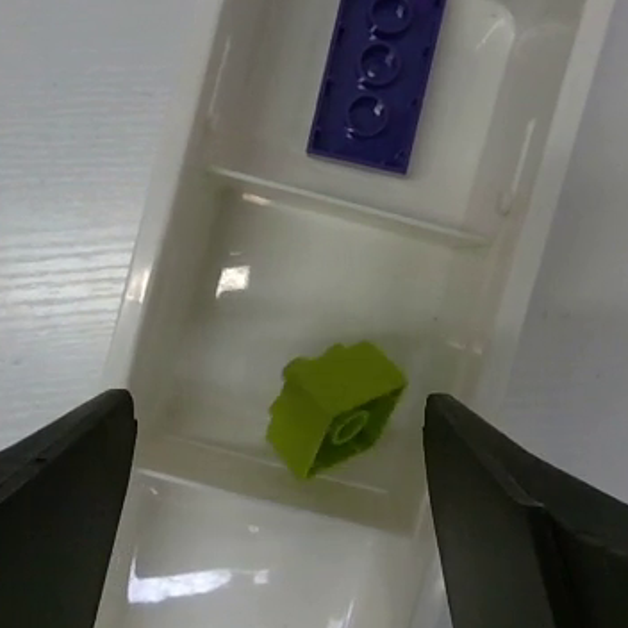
1. In pixel coordinates with the origin at the top-left and y increasing downward, which has the larger y value: the flat purple brick near (x=379, y=57) or the tilted green brick near (x=338, y=409)?
the tilted green brick
2. With scissors working up from the picture's bottom, which of the tilted green brick near (x=338, y=409) or the flat purple brick near (x=379, y=57) do they reach first?
the tilted green brick
3. In a 1x2 grid whose cells are indexed by increasing x, which cell contains the white tray near (x=177, y=236), column 0 or column 1?
column 0
